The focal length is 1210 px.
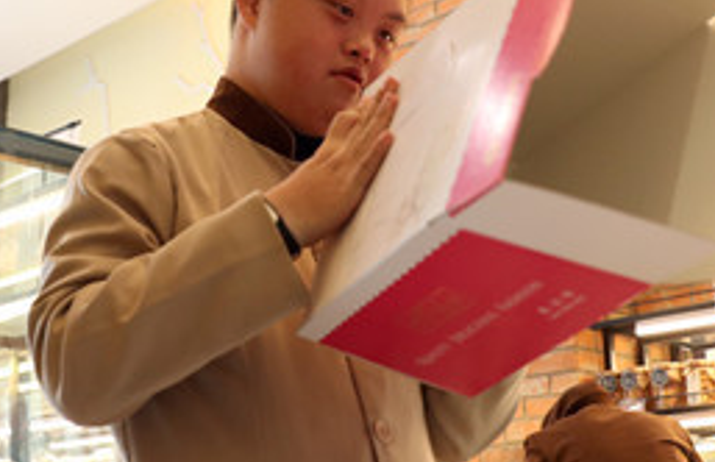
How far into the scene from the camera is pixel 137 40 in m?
7.57

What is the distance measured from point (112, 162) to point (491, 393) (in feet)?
1.58

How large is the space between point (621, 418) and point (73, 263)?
2471 millimetres

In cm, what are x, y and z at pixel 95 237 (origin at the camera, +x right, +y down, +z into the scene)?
(-26, 1, 119)

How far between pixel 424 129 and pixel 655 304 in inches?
162

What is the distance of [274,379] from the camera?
3.87ft

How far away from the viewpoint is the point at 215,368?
118cm

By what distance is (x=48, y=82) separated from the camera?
8.21 meters

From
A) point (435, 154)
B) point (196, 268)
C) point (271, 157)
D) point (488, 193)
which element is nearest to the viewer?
point (488, 193)

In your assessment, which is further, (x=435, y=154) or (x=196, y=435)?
(x=196, y=435)

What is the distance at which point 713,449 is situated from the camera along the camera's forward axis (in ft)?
15.4

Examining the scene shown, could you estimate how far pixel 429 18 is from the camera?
5.36 metres

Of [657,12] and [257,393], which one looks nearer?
[657,12]

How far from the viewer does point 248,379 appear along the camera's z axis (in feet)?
3.85

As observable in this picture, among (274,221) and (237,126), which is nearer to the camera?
(274,221)

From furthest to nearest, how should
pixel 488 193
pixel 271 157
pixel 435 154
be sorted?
1. pixel 271 157
2. pixel 435 154
3. pixel 488 193

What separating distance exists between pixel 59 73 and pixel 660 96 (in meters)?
7.55

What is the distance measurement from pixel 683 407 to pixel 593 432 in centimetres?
147

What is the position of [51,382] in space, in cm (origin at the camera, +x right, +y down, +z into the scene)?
(-28, 14, 109)

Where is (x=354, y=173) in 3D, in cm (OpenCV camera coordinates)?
(0, -5, 103)

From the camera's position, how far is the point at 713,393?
15.1 feet

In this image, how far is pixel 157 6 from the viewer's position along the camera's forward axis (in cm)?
750

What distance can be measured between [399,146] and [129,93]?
6.75 meters
